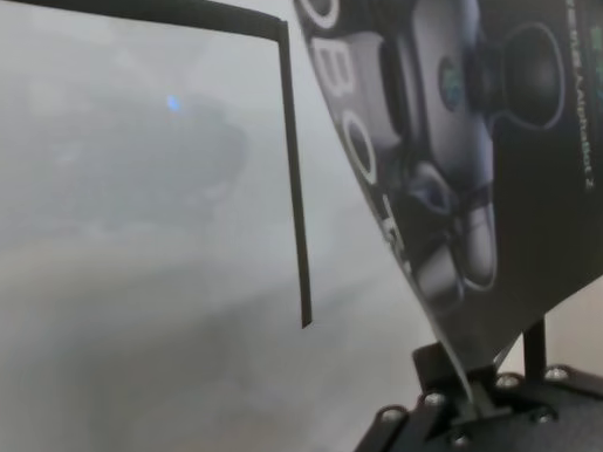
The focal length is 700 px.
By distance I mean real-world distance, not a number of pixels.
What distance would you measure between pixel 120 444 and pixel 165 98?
161 millimetres

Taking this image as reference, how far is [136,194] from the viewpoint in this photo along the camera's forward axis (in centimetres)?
32.1

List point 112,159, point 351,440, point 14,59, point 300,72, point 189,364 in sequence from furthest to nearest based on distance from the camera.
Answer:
point 351,440, point 300,72, point 189,364, point 112,159, point 14,59

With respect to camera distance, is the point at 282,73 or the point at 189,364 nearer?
the point at 189,364

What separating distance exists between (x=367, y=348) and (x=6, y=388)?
35.3cm

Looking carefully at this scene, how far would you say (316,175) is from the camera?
490 millimetres

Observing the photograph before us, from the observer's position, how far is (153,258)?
33.3 centimetres

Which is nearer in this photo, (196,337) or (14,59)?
(14,59)

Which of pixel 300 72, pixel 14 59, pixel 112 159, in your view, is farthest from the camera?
pixel 300 72

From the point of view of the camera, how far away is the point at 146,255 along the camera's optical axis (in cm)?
32.9

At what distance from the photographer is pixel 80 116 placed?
0.289 m

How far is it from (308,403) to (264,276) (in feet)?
0.346

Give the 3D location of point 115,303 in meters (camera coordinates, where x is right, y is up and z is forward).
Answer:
(-0.082, -0.034, 0.309)

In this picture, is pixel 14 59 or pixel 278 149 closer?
pixel 14 59

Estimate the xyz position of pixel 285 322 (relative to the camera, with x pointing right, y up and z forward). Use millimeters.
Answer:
(-11, -62, 452)

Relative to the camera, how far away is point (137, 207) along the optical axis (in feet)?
1.057

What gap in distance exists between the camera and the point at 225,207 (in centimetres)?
38.8

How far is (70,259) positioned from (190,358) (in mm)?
99

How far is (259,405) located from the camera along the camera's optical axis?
421 mm

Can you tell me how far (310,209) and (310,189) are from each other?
1.4 cm

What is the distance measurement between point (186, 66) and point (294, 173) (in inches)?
5.06

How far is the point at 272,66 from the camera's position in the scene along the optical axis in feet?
1.416

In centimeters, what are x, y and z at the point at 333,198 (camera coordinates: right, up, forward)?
(2.3, 2.0, 51.5)
